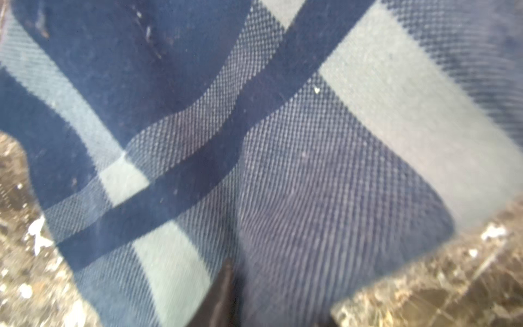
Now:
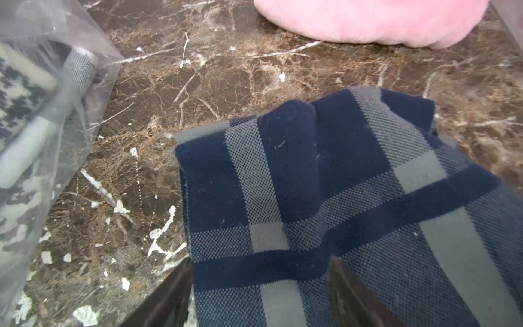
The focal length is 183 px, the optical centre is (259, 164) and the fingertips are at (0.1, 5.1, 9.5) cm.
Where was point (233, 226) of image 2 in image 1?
[86, 183]
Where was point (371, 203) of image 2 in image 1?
[250, 73]
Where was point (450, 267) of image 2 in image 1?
[377, 119]
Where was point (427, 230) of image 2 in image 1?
[332, 76]
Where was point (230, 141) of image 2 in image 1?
[6, 62]
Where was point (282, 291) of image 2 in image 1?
[160, 239]
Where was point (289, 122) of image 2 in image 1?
out of view
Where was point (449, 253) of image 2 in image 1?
[372, 94]
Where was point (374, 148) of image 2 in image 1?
out of view
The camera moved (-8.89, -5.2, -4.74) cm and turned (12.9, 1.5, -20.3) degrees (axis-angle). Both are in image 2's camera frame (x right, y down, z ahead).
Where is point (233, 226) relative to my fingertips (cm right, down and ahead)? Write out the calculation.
Match in image 1: (86, 183)
Lens distortion: small
With the camera's turn undone = (86, 183) rotated by (-12.9, -1.5, 20.3) degrees = (72, 160)
Disparity in x = 72 − 233 = -161 px
Pixels from centre = 72 − 259 = -187 px
Depth = (focal length × move right − pixels from centre × move ahead) / disparity = (183 × (-8.89) − (-187) × (-4.74)) / (-161) = (-1626.87 − 886.38) / (-161) = -2513.25 / (-161) = 15.6 cm
Right of the camera ≈ -2.2 cm
Down from the camera ≈ 5.0 cm
From the fingertips = (right, down, depth) − fingertips = (-2.2, 5.0, 15.6) − (0.1, 5.1, 9.5) = (-2.3, -0.1, 6.1) cm
Between the fingers? no
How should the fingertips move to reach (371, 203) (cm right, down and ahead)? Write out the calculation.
Match in image 1: (250, 73)
Lens distortion: small
With the camera's turn undone = (250, 73) rotated by (-12.9, -1.5, 20.3) degrees = (269, 121)
Disparity in x = 269 − 371 = -102 px
Pixels from centre = 269 − 259 = 10 px
Depth = (focal length × move right − pixels from centre × move ahead) / disparity = (183 × (-8.89) − 10 × (-4.74)) / (-102) = (-1626.87 − (-47.4)) / (-102) = -1579.47 / (-102) = 15.5 cm
Right of the camera ≈ 9.5 cm
Down from the camera ≈ 3.1 cm
From the fingertips = (right, down, depth) − fingertips = (9.5, 3.1, 15.5) − (0.1, 5.1, 9.5) = (9.4, -2.0, 6.0) cm
Between the fingers? no
